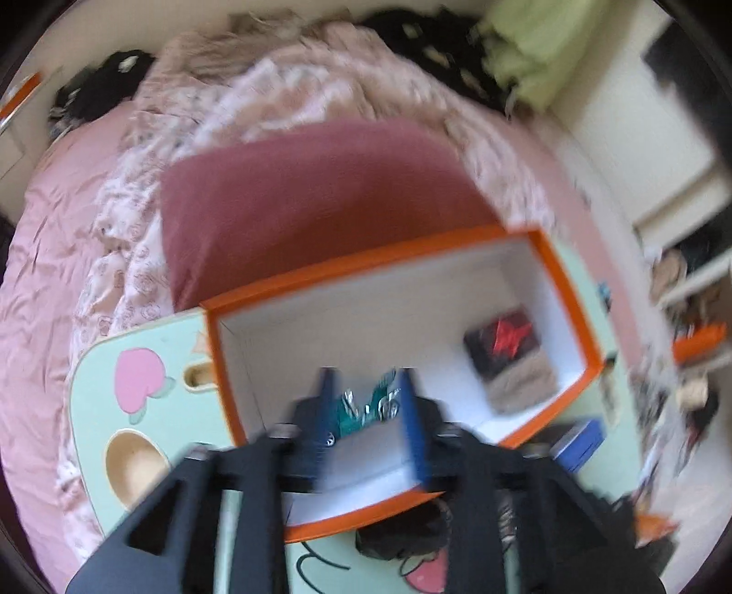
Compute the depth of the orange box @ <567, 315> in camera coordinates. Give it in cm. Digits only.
18.3
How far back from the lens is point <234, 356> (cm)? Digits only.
15.5
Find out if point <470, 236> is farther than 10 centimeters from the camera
yes
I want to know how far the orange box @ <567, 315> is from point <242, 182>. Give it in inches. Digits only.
11.3
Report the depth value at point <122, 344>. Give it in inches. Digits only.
6.9
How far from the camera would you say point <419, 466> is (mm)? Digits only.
70
